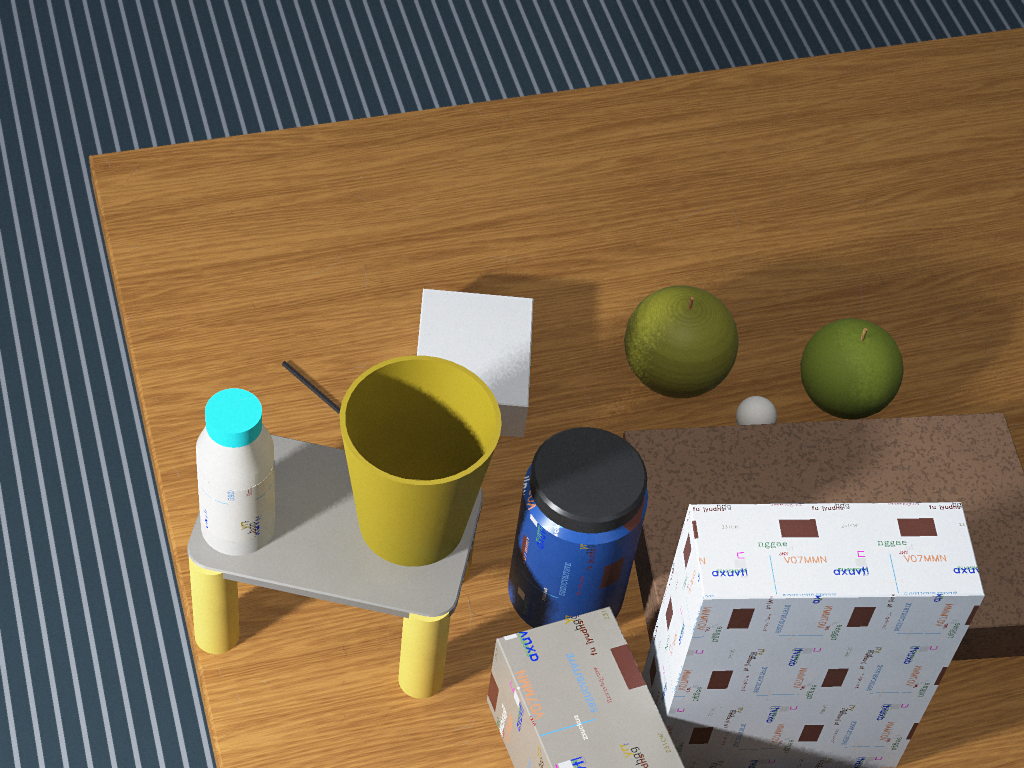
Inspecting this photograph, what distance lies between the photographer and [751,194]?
4.818 feet

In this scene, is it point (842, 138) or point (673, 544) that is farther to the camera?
point (842, 138)

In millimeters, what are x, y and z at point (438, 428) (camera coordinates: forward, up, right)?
(1139, -25, -42)

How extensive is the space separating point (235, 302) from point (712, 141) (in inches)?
15.26

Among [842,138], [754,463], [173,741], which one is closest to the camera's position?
[754,463]

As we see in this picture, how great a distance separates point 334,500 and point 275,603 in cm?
9.7

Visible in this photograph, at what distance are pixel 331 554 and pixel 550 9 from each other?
1.679 meters

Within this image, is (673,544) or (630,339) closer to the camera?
(673,544)

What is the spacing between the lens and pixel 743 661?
1.072 meters

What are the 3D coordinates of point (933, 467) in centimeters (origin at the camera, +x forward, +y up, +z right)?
(127.7, -5.4, 27.0)

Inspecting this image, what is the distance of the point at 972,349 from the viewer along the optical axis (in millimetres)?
1395

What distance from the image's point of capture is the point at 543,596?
1186 millimetres

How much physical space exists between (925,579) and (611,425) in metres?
0.334

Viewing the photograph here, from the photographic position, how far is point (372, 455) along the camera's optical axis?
1.140m

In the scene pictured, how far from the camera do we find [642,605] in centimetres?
124.2

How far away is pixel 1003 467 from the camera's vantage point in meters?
1.282

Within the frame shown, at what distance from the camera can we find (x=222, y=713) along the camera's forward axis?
117.1 centimetres
